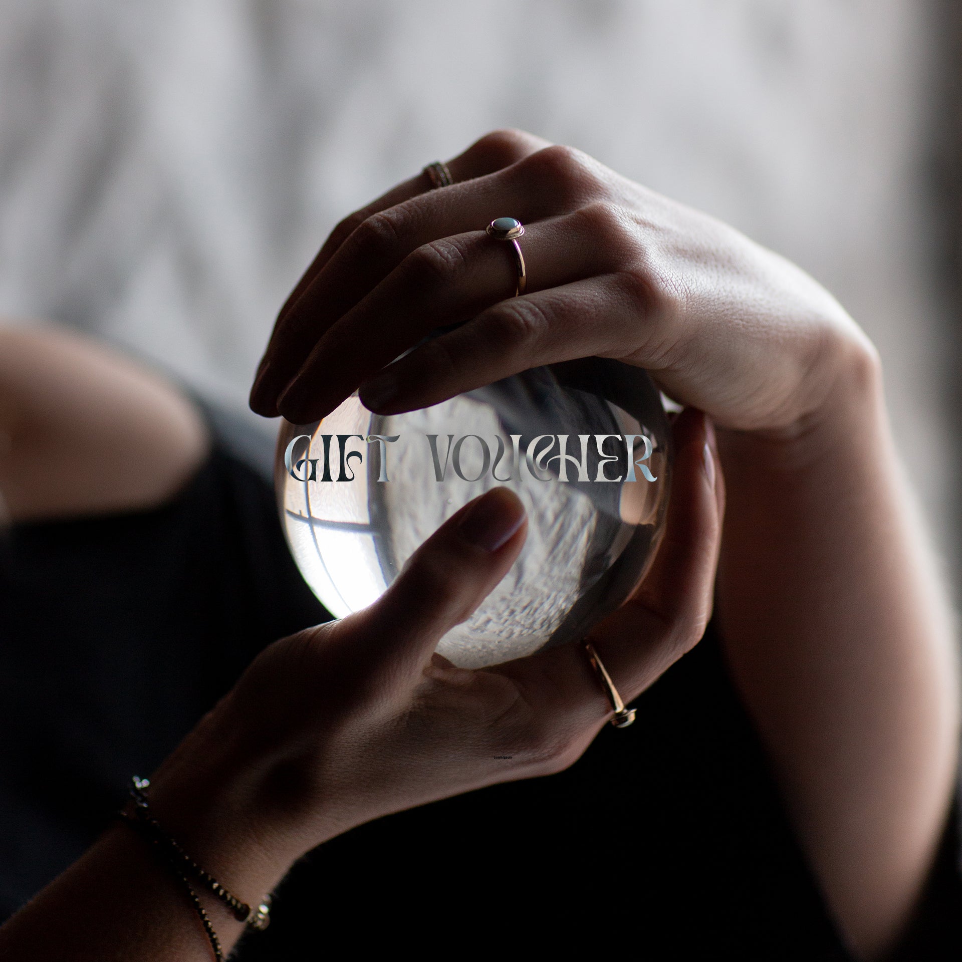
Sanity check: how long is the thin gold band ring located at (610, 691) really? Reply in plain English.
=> Around 25 mm, longest side.
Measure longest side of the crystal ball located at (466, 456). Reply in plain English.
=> 94 mm end to end.
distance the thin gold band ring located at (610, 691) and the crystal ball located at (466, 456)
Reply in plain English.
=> Around 84 mm, point to point.
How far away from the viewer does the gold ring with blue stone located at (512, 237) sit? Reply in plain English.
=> The depth is 321 mm.
